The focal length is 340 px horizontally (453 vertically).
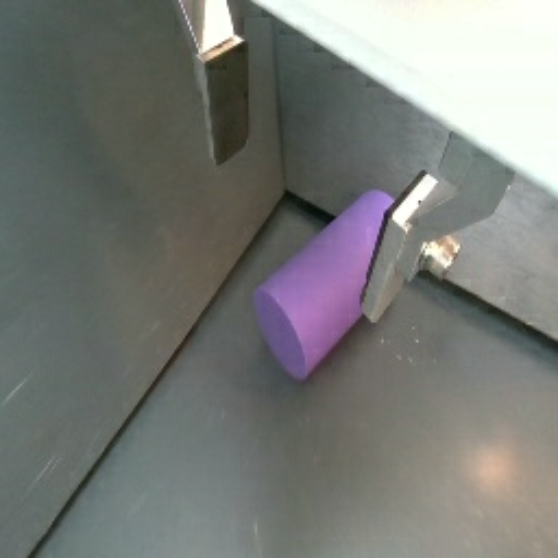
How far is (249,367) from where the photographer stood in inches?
8.82

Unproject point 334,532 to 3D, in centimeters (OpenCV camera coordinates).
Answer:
(3.3, 10.0, 18.0)

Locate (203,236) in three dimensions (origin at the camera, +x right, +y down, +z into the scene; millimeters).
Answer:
(-48, -23, 238)

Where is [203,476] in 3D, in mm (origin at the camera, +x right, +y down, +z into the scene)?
(-39, 83, 192)

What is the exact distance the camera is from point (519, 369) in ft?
0.734

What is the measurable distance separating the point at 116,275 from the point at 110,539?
107mm

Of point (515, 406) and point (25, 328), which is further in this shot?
point (515, 406)

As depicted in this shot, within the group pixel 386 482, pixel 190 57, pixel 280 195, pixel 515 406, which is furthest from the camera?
pixel 280 195

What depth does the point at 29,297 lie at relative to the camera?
0.564ft

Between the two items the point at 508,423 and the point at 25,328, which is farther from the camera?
the point at 508,423

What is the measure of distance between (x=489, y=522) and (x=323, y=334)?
11.6 cm

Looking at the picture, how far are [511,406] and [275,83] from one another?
24.8 centimetres

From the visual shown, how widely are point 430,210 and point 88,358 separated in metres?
0.179

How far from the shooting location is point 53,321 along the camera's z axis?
178 millimetres

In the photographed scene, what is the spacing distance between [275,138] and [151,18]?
0.365 feet

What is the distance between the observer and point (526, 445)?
201 millimetres

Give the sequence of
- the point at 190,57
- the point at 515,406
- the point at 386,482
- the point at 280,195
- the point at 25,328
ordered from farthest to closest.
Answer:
1. the point at 280,195
2. the point at 190,57
3. the point at 515,406
4. the point at 386,482
5. the point at 25,328

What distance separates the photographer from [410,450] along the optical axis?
0.199m

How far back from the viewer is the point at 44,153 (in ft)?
0.586

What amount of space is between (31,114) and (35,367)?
9.8 cm

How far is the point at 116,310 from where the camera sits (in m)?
0.199

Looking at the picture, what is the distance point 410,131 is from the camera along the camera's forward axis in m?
0.251

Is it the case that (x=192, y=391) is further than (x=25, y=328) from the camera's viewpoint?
Yes
